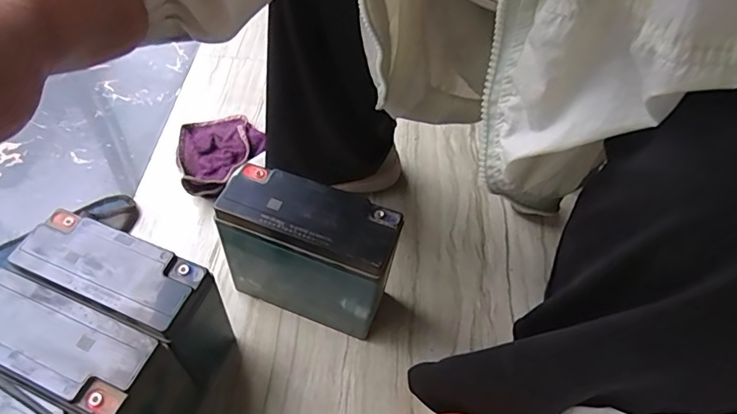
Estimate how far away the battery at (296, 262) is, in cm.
52.1
